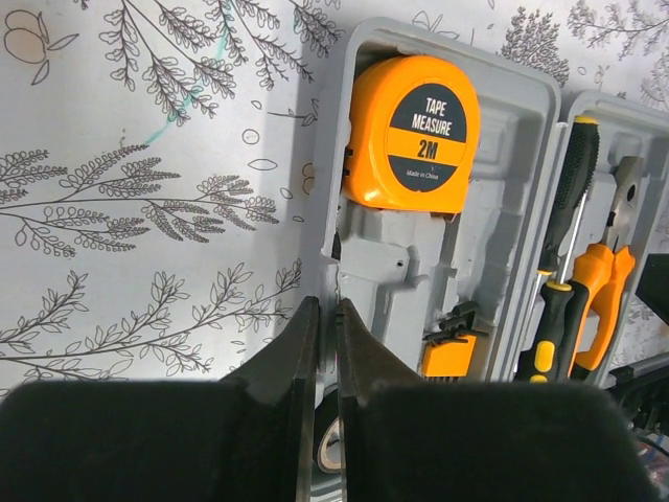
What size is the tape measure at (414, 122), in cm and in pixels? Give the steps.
Actual size ~ 5.5 cm
Opposite edges: (406, 209), (421, 55)
Apparent size = sqrt((421 - 406)**2 + (209 - 55)**2) = 155 px
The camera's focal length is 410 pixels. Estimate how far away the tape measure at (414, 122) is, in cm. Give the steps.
Distance = focal length * actual size / apparent size = 410 * 5.5 / 155 = 14.5 cm
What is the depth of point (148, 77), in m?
0.130
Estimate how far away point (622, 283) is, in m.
0.267
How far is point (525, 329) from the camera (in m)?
0.230
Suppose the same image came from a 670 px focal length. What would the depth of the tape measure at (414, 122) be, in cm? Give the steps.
Distance = focal length * actual size / apparent size = 670 * 5.5 / 155 = 23.8 cm
